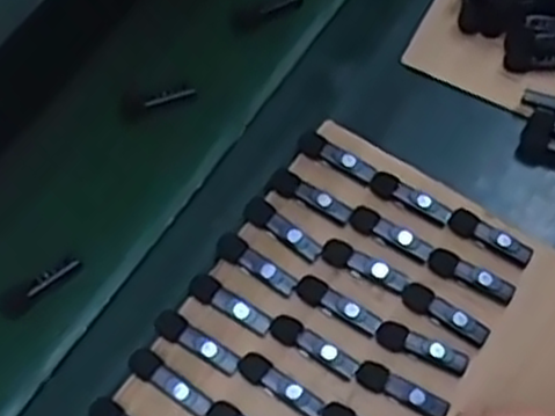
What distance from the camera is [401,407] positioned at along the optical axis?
0.59 metres

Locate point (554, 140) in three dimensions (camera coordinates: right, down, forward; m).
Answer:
(0.224, -0.054, 0.700)

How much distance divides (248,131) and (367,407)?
0.26 metres

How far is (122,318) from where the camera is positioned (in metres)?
0.65

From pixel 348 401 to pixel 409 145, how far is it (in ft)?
0.77

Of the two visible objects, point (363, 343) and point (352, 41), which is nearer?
point (363, 343)

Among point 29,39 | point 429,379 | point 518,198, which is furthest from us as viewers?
point 29,39

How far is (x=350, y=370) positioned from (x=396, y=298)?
6.3 cm

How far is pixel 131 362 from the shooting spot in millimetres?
605

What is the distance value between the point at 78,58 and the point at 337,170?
27.8 centimetres

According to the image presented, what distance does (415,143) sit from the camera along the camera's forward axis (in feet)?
2.39

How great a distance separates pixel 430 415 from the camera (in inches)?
23.13

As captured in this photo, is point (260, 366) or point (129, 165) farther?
point (129, 165)

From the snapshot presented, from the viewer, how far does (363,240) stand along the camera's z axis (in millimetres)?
647

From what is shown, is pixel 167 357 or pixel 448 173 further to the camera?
pixel 448 173

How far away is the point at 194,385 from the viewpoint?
0.60 metres

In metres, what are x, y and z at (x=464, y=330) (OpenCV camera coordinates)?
(0.131, 0.086, 0.612)

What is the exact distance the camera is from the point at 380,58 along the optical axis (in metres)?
0.75

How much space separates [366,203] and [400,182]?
0.03m

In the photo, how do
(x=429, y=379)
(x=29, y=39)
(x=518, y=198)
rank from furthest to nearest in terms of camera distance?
(x=29, y=39) → (x=518, y=198) → (x=429, y=379)

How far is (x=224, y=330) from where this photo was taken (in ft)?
2.02

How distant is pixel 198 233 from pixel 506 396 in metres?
0.26

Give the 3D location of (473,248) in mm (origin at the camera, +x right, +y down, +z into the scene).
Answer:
(144, 30, 640)
